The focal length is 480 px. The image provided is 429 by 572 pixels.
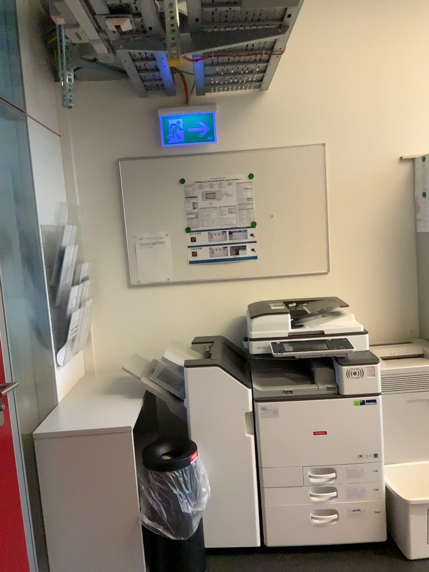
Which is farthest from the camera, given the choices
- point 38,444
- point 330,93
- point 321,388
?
point 330,93

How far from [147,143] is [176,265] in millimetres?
735

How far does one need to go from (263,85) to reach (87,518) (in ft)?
7.53

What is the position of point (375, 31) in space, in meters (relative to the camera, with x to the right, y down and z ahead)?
(0.92, -1.42, 2.71)

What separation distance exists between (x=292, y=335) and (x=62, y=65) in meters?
1.79

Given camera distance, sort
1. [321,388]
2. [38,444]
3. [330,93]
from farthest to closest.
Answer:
[330,93] > [321,388] > [38,444]

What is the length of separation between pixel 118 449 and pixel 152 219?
4.36 feet

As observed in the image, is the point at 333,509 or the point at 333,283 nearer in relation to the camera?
the point at 333,509

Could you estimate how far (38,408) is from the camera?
2.22 meters

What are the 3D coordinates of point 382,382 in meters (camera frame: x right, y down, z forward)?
(0.85, 0.52, 2.41)

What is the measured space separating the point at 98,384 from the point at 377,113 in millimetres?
2213

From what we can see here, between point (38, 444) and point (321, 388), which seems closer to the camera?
point (38, 444)

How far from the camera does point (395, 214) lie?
2.81 m

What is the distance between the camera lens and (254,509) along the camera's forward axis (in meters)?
2.27

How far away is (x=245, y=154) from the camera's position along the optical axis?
2768 millimetres

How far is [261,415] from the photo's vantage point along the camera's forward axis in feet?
7.31

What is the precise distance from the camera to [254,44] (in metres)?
1.97

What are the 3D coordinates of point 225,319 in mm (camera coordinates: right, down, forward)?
(74, 241, 2883)

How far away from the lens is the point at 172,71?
230 cm

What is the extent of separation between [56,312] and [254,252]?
1.17m

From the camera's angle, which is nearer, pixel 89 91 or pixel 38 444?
pixel 38 444

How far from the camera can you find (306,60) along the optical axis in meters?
2.73

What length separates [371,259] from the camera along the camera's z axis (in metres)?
2.84
